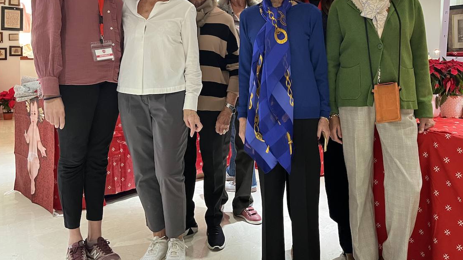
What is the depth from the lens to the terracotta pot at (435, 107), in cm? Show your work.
Edges: (435, 94), (436, 117)
True size parallel to the image plane ≈ 12.2 cm
Apparent size = √((436 - 435)² + (117 - 94)²) = 23 px
Focal length ≈ 410 px
Distance = focal length · true size / apparent size = 410 · 12.2 / 23 = 217.5 cm
